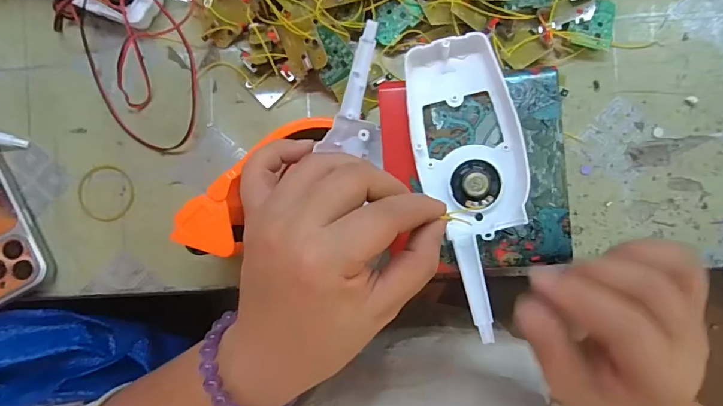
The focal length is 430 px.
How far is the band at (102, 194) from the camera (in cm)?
36.5
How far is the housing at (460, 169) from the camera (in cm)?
24.0
